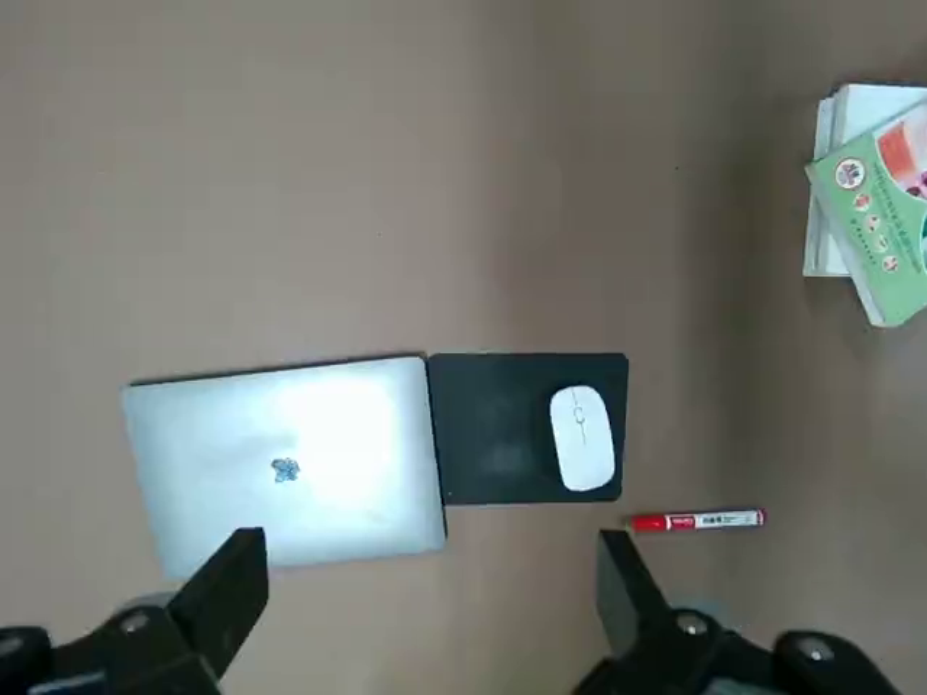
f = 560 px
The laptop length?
0.308 m.
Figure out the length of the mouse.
0.111 m.
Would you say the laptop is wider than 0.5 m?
Nope.
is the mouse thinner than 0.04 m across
Nope.
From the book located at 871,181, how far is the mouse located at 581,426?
0.356 m.
